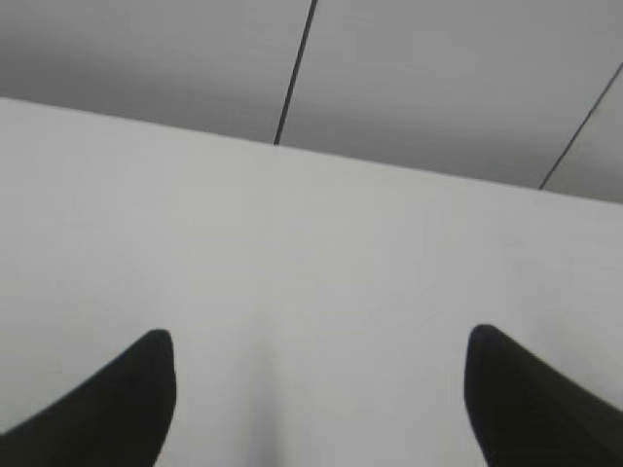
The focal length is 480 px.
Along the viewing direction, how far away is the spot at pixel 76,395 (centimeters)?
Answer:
8.7 cm.
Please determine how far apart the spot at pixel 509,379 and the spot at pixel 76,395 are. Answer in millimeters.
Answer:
82 mm.
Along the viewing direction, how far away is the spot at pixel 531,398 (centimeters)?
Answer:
8.9 cm.
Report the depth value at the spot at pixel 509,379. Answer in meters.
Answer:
0.097 m.
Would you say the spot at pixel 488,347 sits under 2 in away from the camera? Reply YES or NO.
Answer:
NO.
